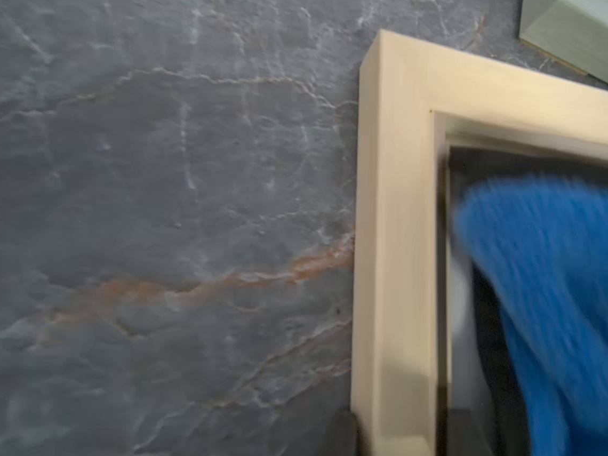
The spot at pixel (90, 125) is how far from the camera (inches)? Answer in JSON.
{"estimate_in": 4.0}
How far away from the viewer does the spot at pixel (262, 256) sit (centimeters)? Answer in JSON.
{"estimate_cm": 10.2}
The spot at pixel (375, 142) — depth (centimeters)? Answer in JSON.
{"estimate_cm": 9.1}
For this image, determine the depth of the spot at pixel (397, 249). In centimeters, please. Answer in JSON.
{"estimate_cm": 8.4}
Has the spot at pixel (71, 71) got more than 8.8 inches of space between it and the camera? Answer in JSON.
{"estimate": false}
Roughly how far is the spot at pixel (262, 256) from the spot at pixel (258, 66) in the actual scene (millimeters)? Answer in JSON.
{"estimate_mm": 51}
